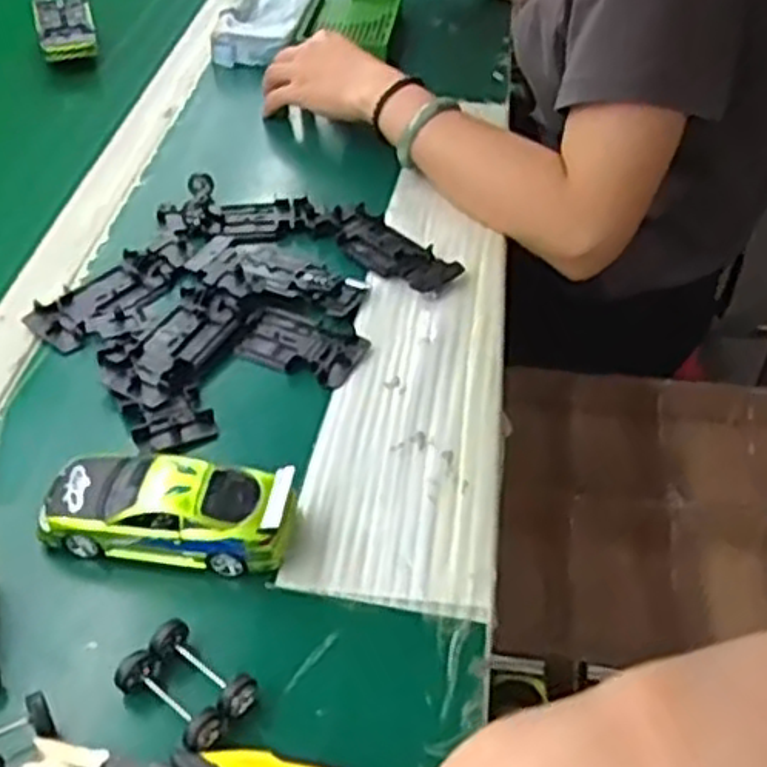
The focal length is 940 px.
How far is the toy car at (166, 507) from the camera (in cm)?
48.9
